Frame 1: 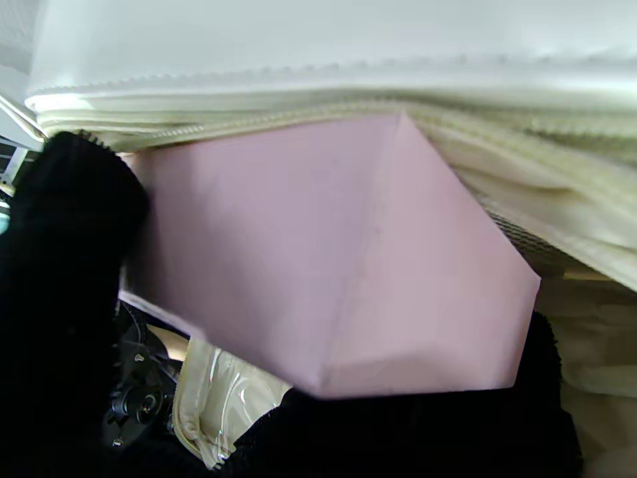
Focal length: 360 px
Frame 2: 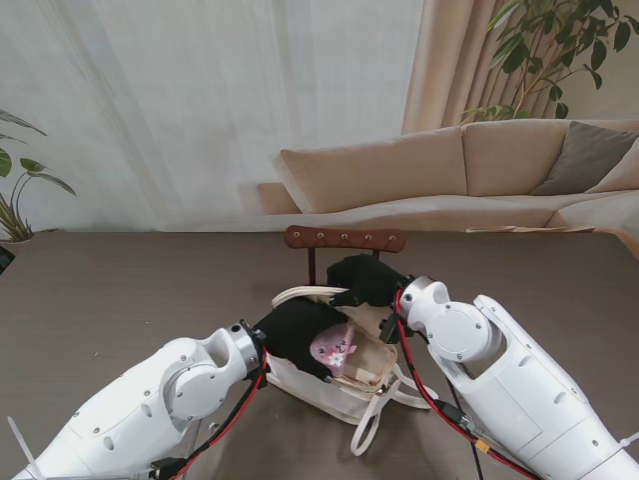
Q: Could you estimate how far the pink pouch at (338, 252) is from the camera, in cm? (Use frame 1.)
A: 5.1 centimetres.
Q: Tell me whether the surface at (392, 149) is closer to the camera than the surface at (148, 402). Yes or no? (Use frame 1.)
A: Yes.
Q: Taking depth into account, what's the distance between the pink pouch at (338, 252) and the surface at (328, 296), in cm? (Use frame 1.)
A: 0.6 centimetres.
